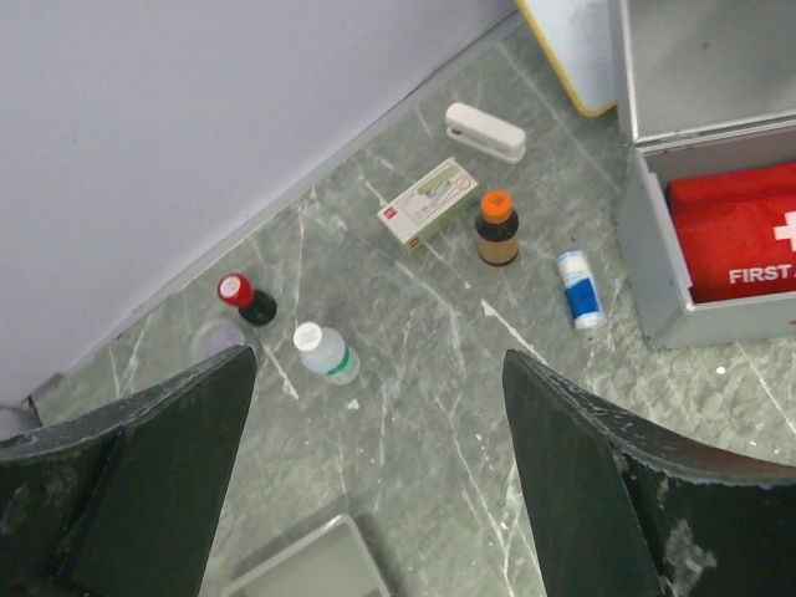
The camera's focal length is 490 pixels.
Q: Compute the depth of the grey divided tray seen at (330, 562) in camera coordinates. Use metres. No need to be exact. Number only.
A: 0.47
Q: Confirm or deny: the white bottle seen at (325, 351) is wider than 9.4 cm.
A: no
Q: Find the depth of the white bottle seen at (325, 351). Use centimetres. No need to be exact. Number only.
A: 46
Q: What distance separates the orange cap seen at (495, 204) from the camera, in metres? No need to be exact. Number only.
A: 0.47
